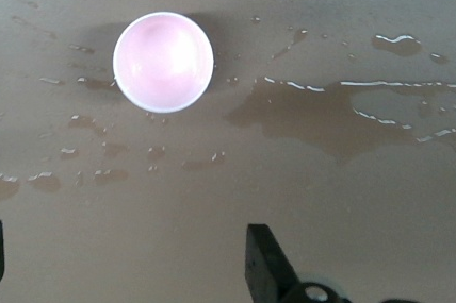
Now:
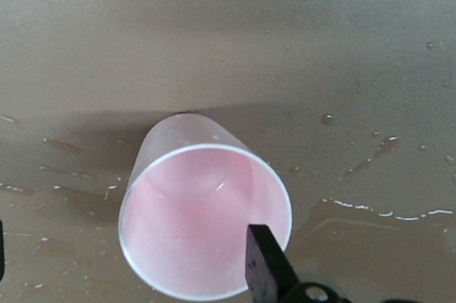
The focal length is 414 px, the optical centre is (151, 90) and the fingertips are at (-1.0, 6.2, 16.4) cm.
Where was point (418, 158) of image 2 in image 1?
[322, 44]
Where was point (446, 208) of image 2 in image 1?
[346, 80]
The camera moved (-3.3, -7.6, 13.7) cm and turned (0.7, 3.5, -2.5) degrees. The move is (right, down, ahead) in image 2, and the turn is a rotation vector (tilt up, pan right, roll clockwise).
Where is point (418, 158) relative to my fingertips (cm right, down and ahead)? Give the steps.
Match in image 1: (322, 44)
Lens distortion: small
Corrected for the turn = (322, 44) rotated by (-0.7, -3.5, 2.5) degrees = (295, 57)
Shift in x = 295 - 418 = -123 px
Pixels from centre = 295 - 151 = 144 px
Depth = (focal length * move right - pixels from centre * move ahead) / shift = (414 * (-3.3) - 144 * 13.7) / (-123) = (-1366.2 - 1972.8) / (-123) = -3339 / (-123) = 27.1 cm
Right of the camera ~ 17.6 cm
Down from the camera ~ 4.5 cm
Offset = (right, down, depth) - fingertips = (17.6, 4.5, 27.1) - (-1.0, 6.2, 16.4) = (18.6, -1.7, 10.7) cm
Would the fingertips close on that exact spot? no
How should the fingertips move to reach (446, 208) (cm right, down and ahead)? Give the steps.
Match in image 1: (346, 80)
Lens distortion: small
Corrected for the turn = (346, 80) rotated by (-0.7, -3.5, 2.5) degrees = (316, 93)
Shift in x = 316 - 446 = -130 px
Pixels from centre = 316 - 151 = 165 px
Depth = (focal length * move right - pixels from centre * move ahead) / shift = (414 * (-3.3) - 165 * 13.7) / (-130) = (-1366.2 - 2260.5) / (-130) = -3626.7 / (-130) = 27.9 cm
Right of the camera ~ 20.2 cm
Down from the camera ~ 8.1 cm
Offset = (right, down, depth) - fingertips = (20.2, 8.1, 27.9) - (-1.0, 6.2, 16.4) = (21.2, 1.9, 11.5) cm
Would the fingertips close on that exact spot? no
